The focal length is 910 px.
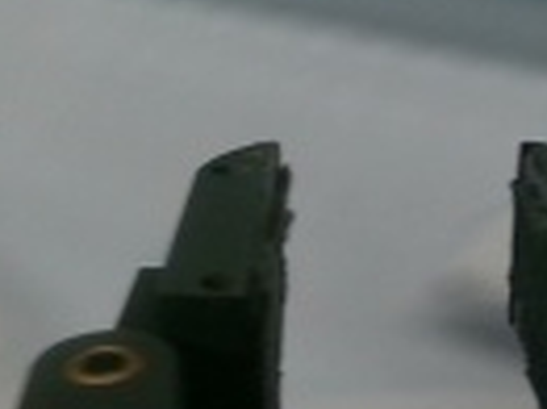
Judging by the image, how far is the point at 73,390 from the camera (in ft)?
0.23

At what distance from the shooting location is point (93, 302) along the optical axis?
19.2 cm

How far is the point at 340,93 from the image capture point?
21.6 cm

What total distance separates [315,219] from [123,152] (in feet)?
0.17

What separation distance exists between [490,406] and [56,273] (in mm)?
96

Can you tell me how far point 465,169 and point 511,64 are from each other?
0.03m

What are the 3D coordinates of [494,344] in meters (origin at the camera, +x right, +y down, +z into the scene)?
(0.041, 0.026, 0.168)

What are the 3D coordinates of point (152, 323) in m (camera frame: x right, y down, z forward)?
(-0.010, 0.010, 0.077)

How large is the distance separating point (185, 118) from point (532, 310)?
0.14m

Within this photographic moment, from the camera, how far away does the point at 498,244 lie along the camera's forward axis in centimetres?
18.1

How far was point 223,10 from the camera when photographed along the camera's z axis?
244 millimetres

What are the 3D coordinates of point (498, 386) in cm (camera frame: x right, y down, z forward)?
(4.1, 3.3, 16.3)

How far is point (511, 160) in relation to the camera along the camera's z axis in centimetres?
19.4

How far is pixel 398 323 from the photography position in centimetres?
17.5

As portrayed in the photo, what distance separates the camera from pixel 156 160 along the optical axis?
0.21 metres

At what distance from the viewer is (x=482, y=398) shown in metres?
0.16

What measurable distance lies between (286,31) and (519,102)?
0.211ft
